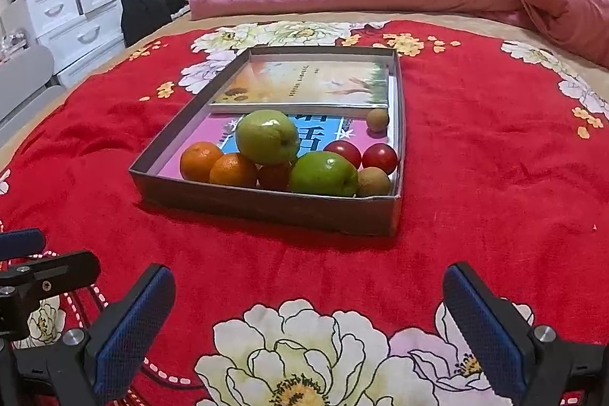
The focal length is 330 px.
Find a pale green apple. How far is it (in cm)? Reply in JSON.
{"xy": [268, 136], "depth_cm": 22.2}
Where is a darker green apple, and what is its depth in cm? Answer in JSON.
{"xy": [323, 173], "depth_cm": 21.4}
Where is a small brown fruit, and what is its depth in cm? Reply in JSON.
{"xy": [373, 181], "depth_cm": 23.2}
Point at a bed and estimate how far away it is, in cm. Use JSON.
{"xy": [554, 204], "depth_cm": 21.4}
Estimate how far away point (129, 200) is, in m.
0.266
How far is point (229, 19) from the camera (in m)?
0.788
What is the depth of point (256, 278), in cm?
20.7
